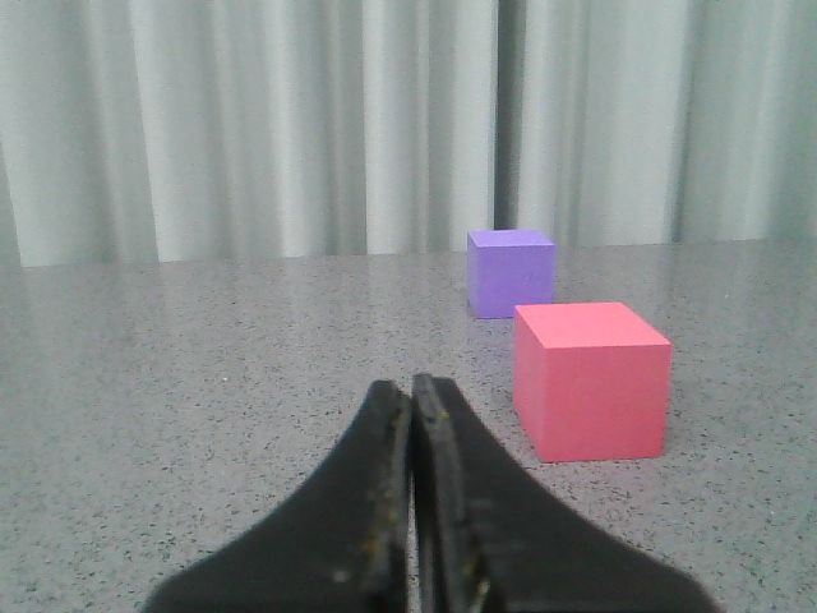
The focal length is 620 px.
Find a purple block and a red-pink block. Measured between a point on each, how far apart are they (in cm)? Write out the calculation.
Purple block: pixel (509, 272), depth ≈ 49.7 cm
Red-pink block: pixel (591, 379), depth ≈ 29.7 cm
Offset across the image ≈ 5.3 cm
Depth offset = 49.7 - 29.7 = 20.0 cm
Straight-line distance = sqrt(offset across the image^2 + depth offset^2) = sqrt(5.3^2 + 20.0^2) = 20.7 cm
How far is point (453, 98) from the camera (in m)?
0.692
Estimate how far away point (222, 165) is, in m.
0.711
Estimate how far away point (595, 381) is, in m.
0.297
